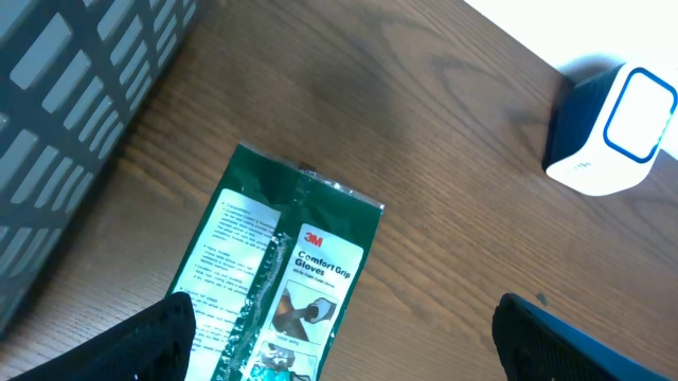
Find: distance between gripper tips and the package at pixel (271, 266). (in centimetres)
Answer:
18 centimeters
